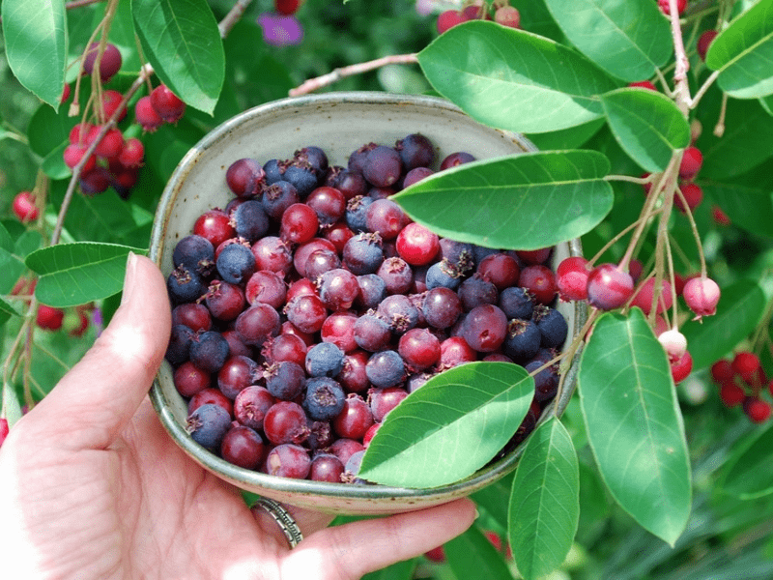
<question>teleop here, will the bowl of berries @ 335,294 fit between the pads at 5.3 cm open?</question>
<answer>no</answer>
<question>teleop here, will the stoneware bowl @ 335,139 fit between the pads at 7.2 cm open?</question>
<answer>no</answer>
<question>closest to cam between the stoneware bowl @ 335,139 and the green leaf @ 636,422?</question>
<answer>the green leaf</answer>
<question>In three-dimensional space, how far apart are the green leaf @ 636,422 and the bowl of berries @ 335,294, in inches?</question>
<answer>4 in</answer>
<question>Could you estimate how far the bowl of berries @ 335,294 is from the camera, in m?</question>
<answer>0.31 m</answer>
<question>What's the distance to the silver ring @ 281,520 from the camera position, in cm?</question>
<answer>35 cm</answer>
